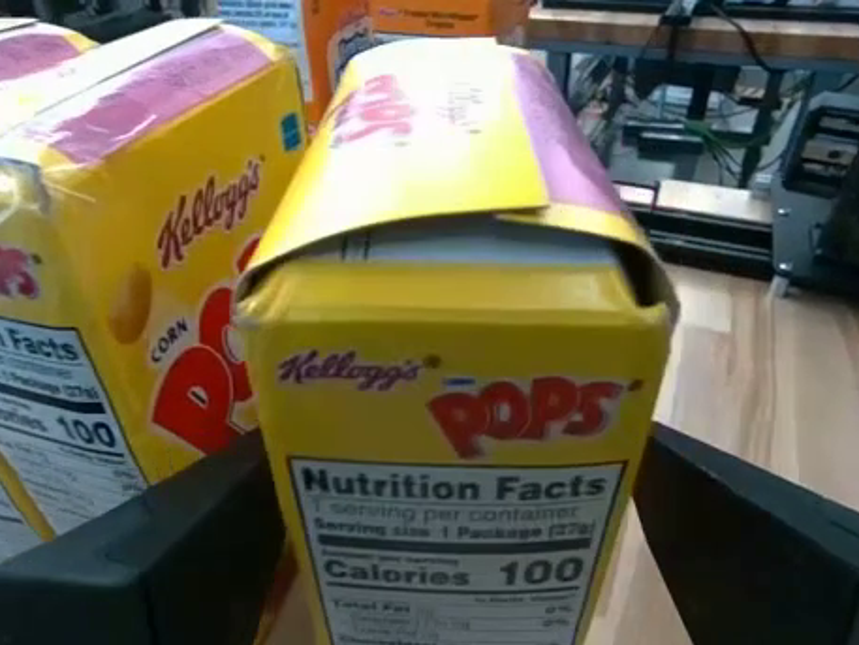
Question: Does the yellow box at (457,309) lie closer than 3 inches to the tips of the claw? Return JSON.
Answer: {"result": true}

